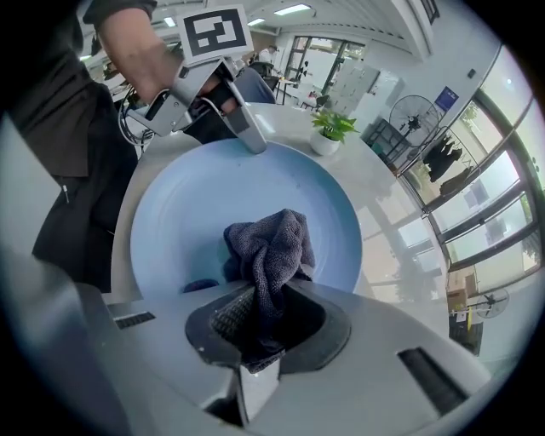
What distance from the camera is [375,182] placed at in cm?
27.7

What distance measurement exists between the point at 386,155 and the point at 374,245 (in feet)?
9.731

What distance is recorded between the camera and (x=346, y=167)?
270 millimetres

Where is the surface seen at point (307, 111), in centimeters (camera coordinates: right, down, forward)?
(13.4, -38.9, 39.8)

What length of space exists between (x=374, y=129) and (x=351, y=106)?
2.290 feet

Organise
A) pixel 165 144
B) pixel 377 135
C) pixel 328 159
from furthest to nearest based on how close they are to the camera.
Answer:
pixel 377 135
pixel 328 159
pixel 165 144

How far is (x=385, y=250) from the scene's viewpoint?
0.607ft

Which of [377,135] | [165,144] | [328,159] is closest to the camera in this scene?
[165,144]

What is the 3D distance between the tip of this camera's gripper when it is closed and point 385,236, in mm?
247

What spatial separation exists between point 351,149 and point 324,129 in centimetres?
19.0

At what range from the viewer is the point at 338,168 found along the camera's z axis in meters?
0.260

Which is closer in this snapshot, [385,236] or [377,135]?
[385,236]

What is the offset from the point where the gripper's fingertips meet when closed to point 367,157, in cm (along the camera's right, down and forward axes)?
(31.1, -23.9, 22.8)

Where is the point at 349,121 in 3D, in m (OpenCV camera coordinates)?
(0.151, -0.184, 0.195)

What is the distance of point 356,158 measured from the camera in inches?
12.02

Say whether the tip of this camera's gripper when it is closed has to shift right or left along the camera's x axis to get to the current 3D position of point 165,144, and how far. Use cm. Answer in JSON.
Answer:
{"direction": "left", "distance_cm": 20.3}

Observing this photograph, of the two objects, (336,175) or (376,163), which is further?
(376,163)

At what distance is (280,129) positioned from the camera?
289 millimetres

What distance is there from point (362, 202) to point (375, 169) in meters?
0.189

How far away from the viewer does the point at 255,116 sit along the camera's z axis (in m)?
0.303

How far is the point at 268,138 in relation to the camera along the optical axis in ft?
0.851

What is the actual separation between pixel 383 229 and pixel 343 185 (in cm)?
12.1

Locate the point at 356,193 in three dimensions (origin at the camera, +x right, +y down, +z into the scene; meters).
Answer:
(0.173, -0.044, 0.234)

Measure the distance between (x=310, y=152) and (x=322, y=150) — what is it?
30 millimetres

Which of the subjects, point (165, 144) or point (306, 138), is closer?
point (165, 144)

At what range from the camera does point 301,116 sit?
0.363 metres
